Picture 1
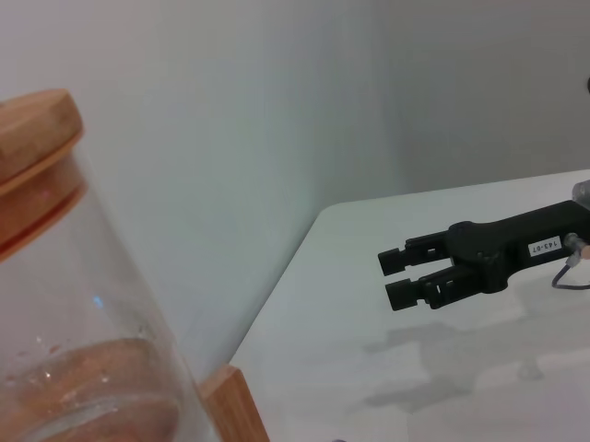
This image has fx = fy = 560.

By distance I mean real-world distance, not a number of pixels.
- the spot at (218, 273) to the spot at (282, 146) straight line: 18.5 centimetres.
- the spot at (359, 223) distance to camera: 66.8 centimetres.
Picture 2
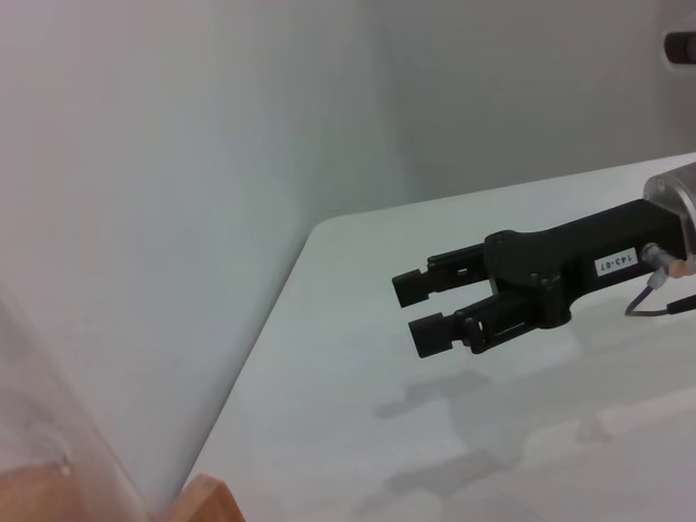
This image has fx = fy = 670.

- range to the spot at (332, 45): 75.9 centimetres.
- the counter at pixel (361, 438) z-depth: 40.6 centimetres.
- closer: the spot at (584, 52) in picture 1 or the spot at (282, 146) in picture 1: The spot at (282, 146) in picture 1.
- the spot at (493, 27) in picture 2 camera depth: 82.6 centimetres.
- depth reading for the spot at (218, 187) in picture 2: 51.4 centimetres.
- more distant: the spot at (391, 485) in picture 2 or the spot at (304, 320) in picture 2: The spot at (304, 320) in picture 2.
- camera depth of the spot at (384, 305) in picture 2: 51.5 centimetres.
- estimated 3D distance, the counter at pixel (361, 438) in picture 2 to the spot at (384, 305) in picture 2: 13.3 centimetres.
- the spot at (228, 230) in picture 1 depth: 53.2 centimetres.
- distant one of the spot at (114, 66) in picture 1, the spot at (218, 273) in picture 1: The spot at (218, 273) in picture 1.
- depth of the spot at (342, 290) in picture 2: 55.2 centimetres.
